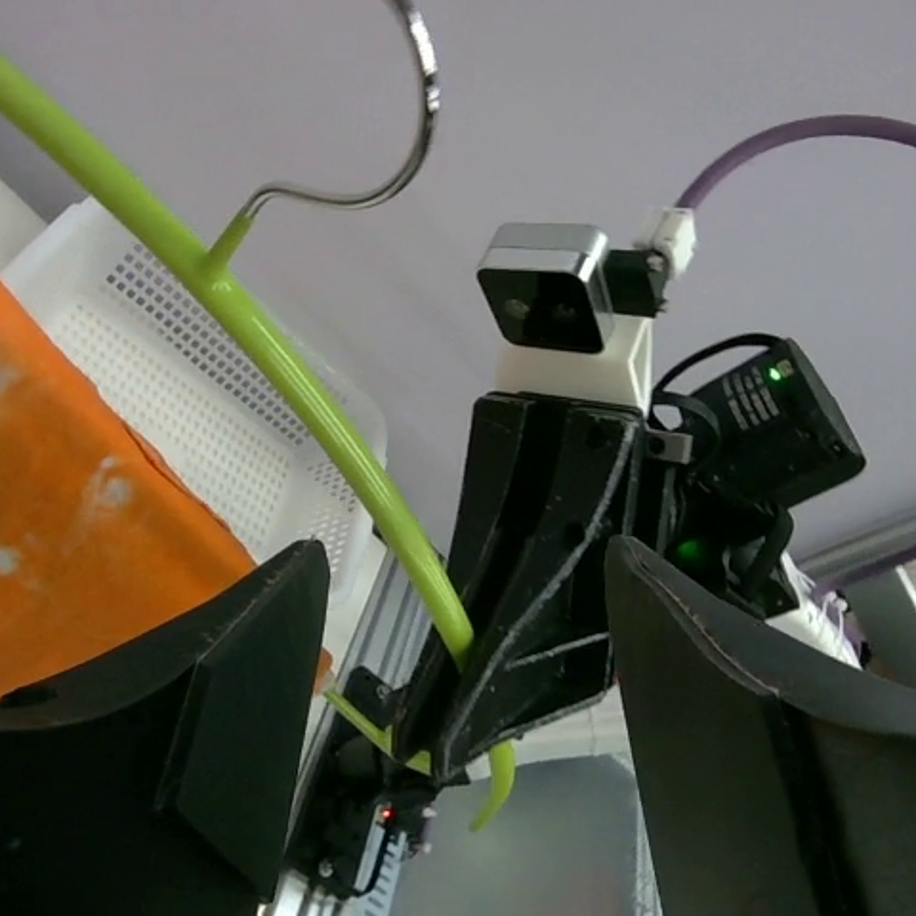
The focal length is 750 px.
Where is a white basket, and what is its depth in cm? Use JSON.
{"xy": [166, 367], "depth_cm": 72.8}
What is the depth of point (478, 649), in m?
0.223
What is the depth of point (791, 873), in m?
0.067
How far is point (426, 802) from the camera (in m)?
0.626
